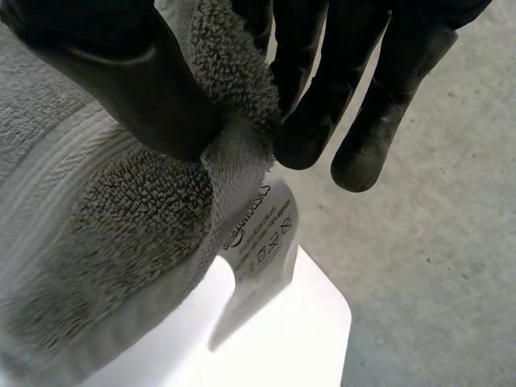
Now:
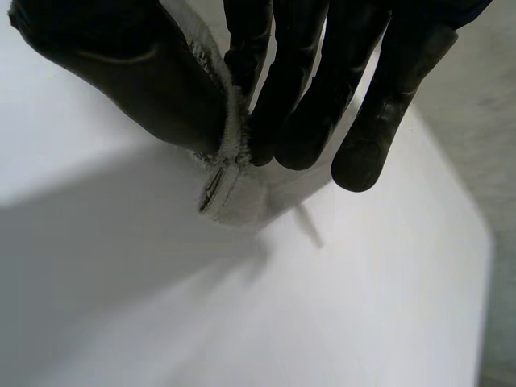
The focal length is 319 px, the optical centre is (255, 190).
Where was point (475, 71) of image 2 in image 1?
[306, 186]
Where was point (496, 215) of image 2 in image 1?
[350, 292]
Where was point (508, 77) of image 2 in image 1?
[327, 190]
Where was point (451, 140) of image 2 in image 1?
[305, 237]
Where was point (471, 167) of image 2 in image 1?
[323, 256]
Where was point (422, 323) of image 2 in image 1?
out of view
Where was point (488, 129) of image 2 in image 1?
[326, 227]
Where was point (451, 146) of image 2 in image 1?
[306, 241]
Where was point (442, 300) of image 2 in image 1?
out of view
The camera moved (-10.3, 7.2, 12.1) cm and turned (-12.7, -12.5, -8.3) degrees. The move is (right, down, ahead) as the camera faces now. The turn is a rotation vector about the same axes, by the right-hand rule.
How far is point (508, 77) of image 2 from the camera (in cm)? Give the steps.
In image 1: (327, 190)
Lens distortion: small
Without the rotation = (327, 190) rotated by (12.7, 12.5, 8.3) degrees = (412, 132)
Shift in x = 412 − 508 = -96 px
Pixels from centre = 412 − 255 = 157 px
Depth = (focal length × move right − pixels from centre × move ahead) / shift = (319 × (-10.3) − 157 × 12.1) / (-96) = (-3285.7 − 1899.7) / (-96) = -5185.4 / (-96) = 54.0 cm
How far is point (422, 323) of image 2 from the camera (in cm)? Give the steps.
In image 1: out of view, so can't triangulate
Depth by eye ≈ 37.5 cm
